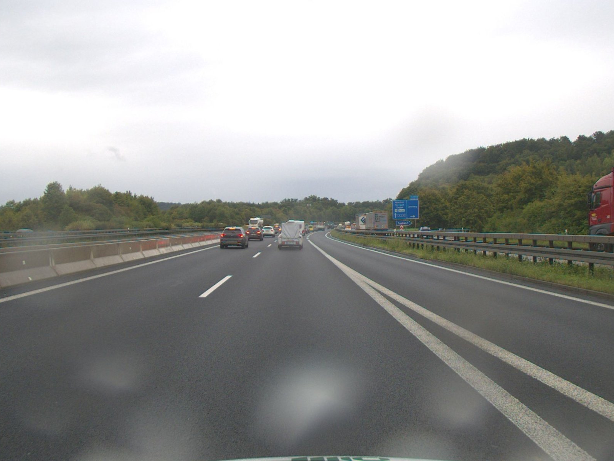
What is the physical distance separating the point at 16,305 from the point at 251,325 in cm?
510

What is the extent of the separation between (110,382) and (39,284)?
1121 centimetres

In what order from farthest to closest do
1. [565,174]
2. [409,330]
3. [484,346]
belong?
[565,174], [409,330], [484,346]

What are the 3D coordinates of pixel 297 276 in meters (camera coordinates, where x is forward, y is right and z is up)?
(19.32, -0.28, -1.36)

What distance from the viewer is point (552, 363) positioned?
7166mm

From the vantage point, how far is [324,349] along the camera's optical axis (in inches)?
308

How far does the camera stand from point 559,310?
11757 millimetres

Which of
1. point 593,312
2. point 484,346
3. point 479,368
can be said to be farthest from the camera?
point 593,312

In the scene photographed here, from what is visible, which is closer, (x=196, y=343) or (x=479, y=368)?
(x=479, y=368)

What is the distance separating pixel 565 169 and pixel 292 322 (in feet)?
227

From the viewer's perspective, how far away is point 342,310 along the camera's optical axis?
37.6 ft

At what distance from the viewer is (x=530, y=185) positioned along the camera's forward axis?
225 ft

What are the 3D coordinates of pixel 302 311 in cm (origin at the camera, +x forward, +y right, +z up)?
(1132, -9, -140)

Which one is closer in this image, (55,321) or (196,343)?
(196,343)

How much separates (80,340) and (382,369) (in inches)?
165

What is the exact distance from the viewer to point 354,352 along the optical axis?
25.1 ft

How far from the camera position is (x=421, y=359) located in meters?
7.37

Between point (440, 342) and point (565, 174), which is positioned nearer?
point (440, 342)

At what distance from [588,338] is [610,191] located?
70.7ft

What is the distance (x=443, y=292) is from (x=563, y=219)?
46.9m

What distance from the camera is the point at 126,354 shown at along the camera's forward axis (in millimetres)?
7527

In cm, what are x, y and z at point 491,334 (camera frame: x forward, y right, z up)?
(913, 271, -146)

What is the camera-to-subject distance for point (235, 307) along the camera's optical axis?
11840mm
